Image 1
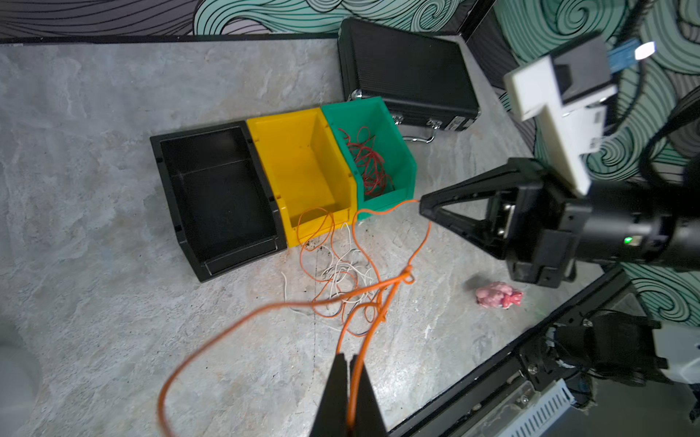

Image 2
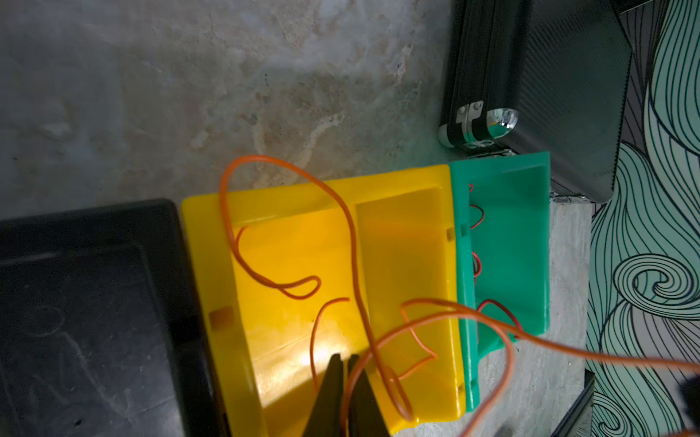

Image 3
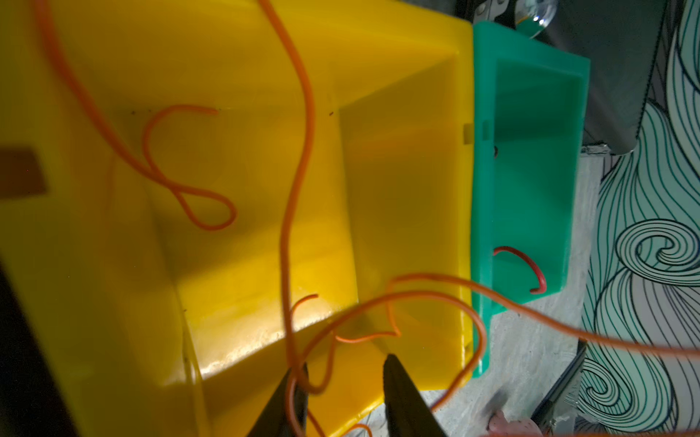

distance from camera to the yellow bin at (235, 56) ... 67 millimetres
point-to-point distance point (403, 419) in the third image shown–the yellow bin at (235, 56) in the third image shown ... 103 millimetres
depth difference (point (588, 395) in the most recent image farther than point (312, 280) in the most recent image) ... 441 millimetres
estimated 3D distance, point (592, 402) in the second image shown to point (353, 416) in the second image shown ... 854 millimetres
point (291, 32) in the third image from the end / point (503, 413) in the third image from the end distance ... 819 millimetres
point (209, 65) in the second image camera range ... 135 millimetres
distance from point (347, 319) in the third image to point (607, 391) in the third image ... 781 millimetres
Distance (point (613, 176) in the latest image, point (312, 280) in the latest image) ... 671 millimetres
